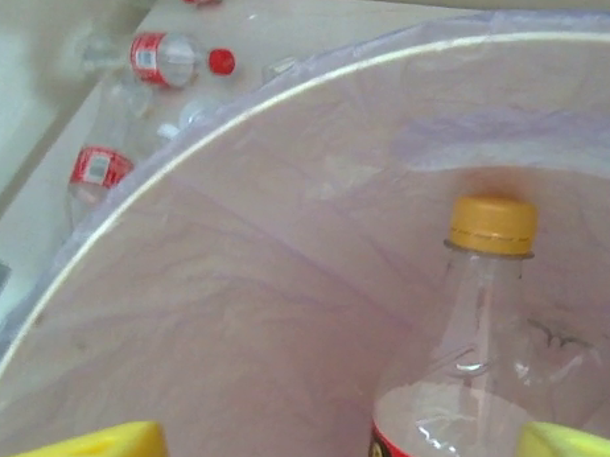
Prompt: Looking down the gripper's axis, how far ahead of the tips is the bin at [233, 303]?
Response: 11.9cm.

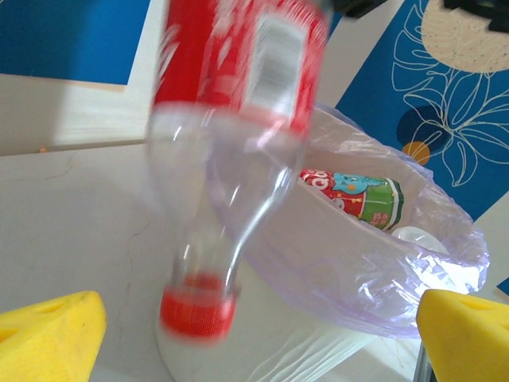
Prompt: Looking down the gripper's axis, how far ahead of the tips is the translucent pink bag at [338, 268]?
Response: 9.5cm.

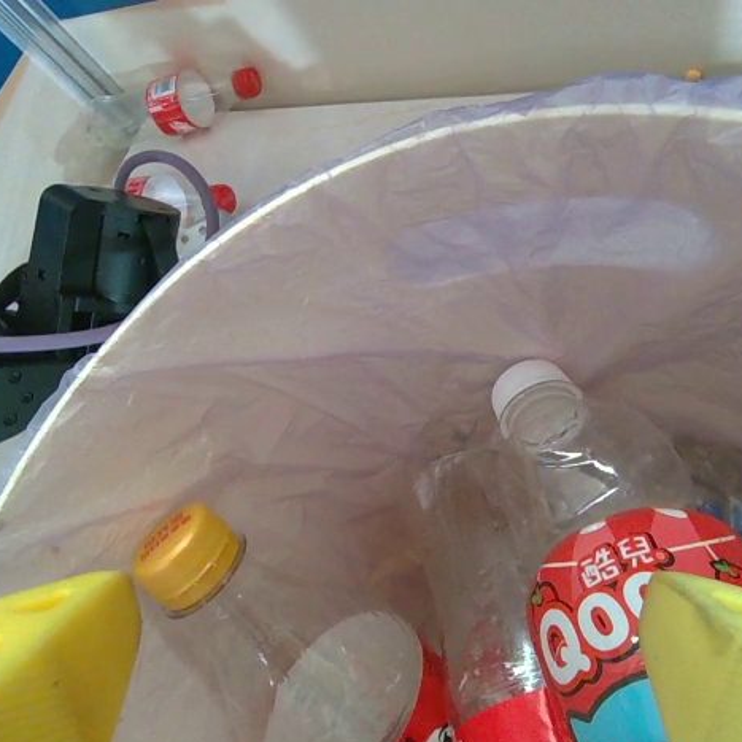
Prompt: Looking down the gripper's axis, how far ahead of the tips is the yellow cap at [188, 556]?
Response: 7.1cm.

